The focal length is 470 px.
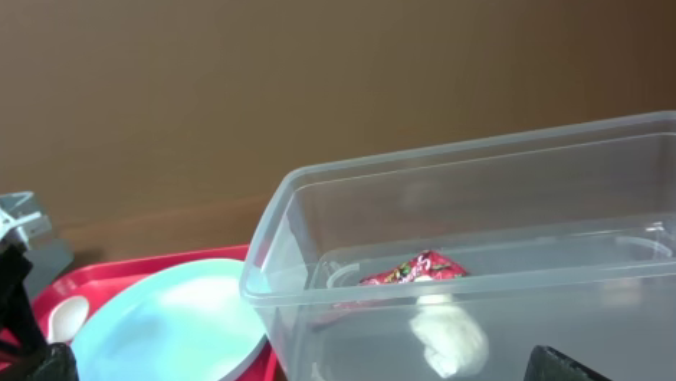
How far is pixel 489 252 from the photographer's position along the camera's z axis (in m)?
0.41

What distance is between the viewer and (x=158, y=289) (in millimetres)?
450

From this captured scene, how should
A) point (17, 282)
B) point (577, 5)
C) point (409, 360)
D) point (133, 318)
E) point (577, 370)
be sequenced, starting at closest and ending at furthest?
1. point (577, 370)
2. point (409, 360)
3. point (17, 282)
4. point (133, 318)
5. point (577, 5)

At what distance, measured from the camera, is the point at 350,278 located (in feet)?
1.38

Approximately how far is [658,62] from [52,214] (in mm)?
823

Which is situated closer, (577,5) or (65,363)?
(65,363)

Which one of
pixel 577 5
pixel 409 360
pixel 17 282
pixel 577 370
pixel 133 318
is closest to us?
pixel 577 370

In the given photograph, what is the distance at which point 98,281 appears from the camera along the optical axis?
0.51m

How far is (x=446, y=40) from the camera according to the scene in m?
0.55

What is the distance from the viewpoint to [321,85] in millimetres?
575

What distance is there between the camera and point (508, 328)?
0.24 meters

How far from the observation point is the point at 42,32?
0.56 meters

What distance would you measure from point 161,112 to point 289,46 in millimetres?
193

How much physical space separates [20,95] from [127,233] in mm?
237

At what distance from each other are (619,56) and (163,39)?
52.9cm

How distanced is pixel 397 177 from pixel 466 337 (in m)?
0.18

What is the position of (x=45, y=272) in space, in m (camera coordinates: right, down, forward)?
(-0.352, 0.099, 0.531)

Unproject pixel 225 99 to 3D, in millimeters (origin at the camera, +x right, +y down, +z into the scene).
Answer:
(-145, -116, 588)

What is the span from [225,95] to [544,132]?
37.6cm

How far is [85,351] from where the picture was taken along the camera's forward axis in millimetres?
384

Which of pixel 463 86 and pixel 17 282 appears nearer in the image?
pixel 17 282

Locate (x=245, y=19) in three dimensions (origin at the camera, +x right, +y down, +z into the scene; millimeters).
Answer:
(-110, -202, 545)
